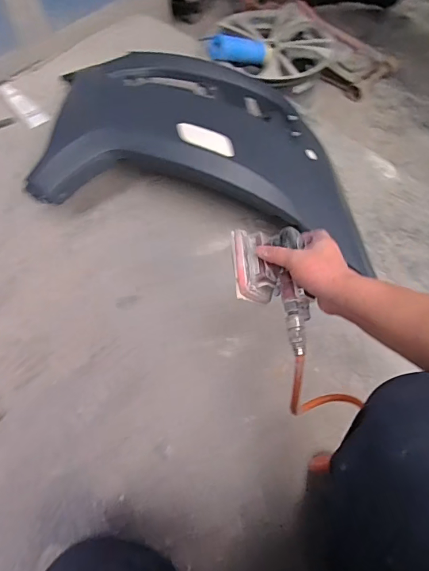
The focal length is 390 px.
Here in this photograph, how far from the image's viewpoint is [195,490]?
2.104 feet

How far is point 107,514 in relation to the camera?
614 millimetres

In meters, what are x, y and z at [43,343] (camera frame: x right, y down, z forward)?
(-0.322, 0.109, 0.727)

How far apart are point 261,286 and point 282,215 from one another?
0.290 m

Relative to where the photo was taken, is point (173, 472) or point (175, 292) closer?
point (173, 472)

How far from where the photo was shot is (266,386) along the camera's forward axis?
0.714 metres

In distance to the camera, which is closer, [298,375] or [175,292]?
[298,375]

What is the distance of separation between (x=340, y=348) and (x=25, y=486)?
0.620 m

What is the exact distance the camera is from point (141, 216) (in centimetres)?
89.8

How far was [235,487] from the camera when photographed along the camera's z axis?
645 mm

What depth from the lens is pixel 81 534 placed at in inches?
23.56

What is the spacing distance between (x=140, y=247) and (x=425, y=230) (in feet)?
2.386

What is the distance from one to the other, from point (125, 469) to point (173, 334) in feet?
0.831

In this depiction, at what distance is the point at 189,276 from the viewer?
83.4cm

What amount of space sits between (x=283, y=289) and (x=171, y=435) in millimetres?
354

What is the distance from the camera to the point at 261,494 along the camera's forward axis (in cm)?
64.2

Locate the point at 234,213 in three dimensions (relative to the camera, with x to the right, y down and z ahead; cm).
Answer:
(4.8, -16.7, 90.1)

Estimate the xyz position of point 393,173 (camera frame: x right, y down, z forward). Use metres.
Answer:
(0.529, -0.333, 1.144)

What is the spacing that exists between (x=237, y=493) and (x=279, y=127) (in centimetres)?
79.7

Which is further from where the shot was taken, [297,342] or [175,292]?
[175,292]

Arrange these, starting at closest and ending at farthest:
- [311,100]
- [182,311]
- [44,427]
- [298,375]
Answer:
[298,375] → [44,427] → [182,311] → [311,100]

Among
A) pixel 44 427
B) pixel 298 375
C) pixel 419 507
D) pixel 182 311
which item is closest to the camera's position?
pixel 419 507

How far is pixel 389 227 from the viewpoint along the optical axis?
0.990 metres
